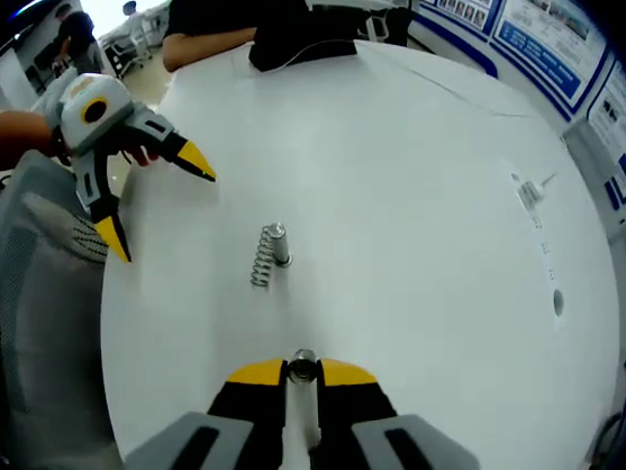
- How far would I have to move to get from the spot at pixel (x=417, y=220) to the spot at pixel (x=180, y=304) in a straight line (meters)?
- 0.247 m
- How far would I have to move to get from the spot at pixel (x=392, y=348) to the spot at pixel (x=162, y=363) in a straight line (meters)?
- 0.207 m
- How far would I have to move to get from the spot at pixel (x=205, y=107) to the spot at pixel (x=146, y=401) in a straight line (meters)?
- 0.398 m
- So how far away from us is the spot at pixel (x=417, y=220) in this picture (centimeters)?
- 23.1 cm
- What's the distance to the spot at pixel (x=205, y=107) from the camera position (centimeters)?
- 30.8 cm
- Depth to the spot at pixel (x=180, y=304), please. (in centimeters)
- 18.5 cm
